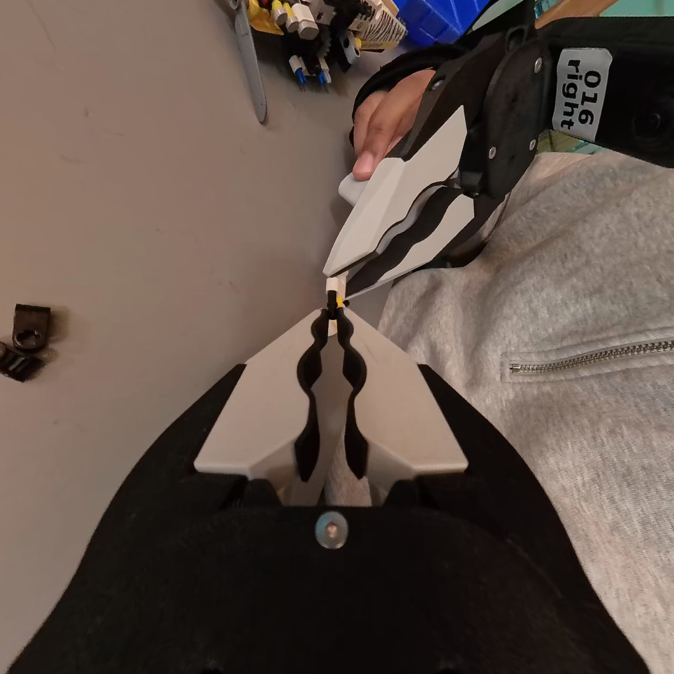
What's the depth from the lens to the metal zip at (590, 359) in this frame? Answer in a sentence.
The distance from the camera to the metal zip at (590, 359) is 0.182 m.
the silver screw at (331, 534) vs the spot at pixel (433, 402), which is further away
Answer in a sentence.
Of the two, the silver screw at (331, 534) and the spot at pixel (433, 402), the farther is the spot at pixel (433, 402).
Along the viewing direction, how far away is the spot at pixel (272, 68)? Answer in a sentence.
The depth of the spot at pixel (272, 68) is 0.200 m.
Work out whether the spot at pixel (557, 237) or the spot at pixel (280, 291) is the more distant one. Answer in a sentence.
When the spot at pixel (557, 237) and the spot at pixel (280, 291) are compared by camera distance, the farther is the spot at pixel (557, 237).
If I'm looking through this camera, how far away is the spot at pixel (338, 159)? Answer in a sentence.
The spot at pixel (338, 159) has a depth from the camera of 0.240 m.
